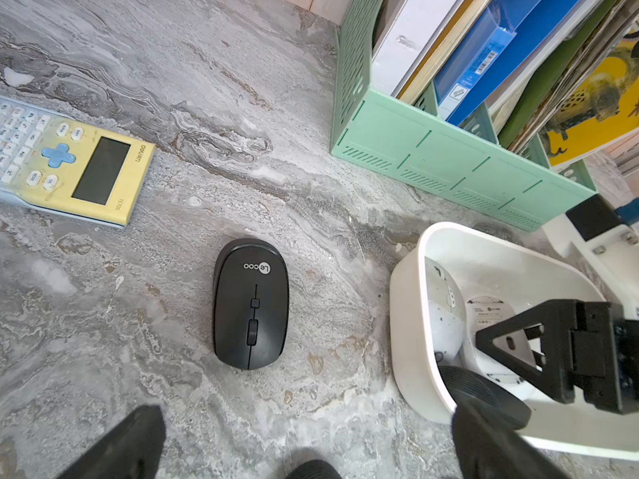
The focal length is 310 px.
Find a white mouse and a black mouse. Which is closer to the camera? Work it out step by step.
White mouse: pixel (442, 290), depth: about 27.7 cm
Black mouse: pixel (249, 313), depth: about 22.2 cm
Depths: 22.2 < 27.7
Answer: black mouse
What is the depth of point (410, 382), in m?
0.239
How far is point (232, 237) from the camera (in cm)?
27.2
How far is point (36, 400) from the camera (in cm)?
18.2
